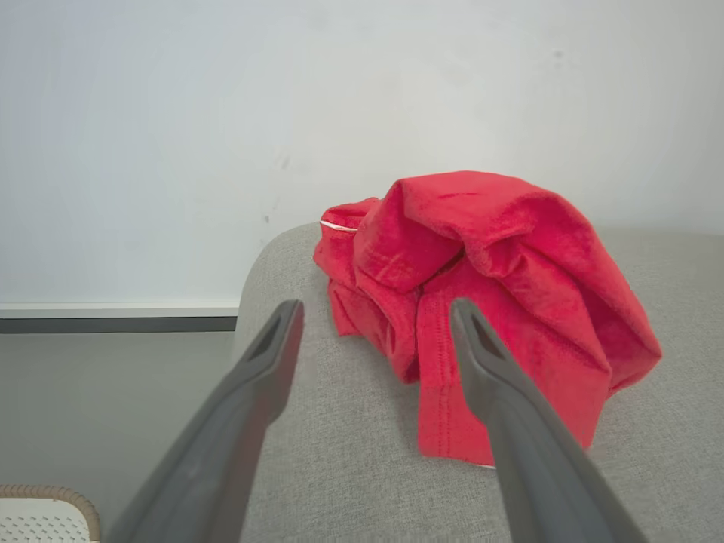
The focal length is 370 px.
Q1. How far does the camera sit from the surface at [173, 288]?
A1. 67 centimeters.

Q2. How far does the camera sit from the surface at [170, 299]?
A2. 68 centimeters.

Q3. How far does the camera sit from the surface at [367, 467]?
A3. 22 centimeters.

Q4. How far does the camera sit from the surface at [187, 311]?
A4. 69 centimeters.

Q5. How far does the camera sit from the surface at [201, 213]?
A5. 59 centimeters.

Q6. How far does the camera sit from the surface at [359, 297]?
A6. 25 centimeters.

